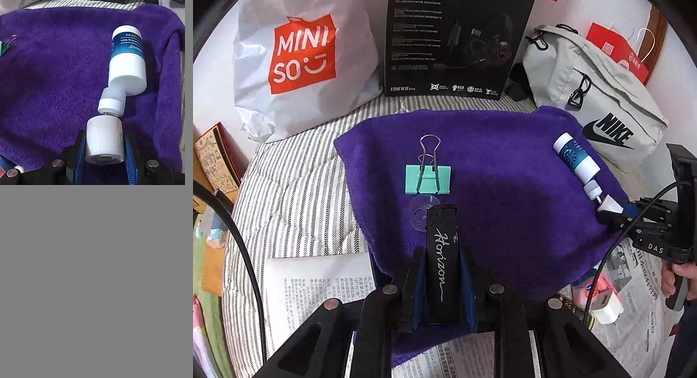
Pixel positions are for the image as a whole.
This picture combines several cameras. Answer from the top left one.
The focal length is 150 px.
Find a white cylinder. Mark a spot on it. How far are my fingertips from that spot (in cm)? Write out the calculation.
Where the fingertips would meet: pixel (106, 137), depth ≈ 12.9 cm
White cylinder: pixel (104, 138), depth ≈ 9.9 cm
Forward = object depth - fingertip depth = 9.9 - 12.9 = -3.0 cm
Right of the fingertips ≈ -0.2 cm
Down from the fingertips ≈ -0.8 cm
Total distance = sqrt(forward^2 + right^2 + down^2) = sqrt((-3.0)^2 + (-0.2)^2 + (-0.8)^2) = 3.1 cm
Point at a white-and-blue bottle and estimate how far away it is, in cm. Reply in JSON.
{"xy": [128, 60], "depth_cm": 13.0}
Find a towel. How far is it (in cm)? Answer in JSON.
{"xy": [53, 82], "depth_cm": 16.6}
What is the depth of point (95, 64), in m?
0.175
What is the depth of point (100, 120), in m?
0.110
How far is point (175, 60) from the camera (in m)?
0.135
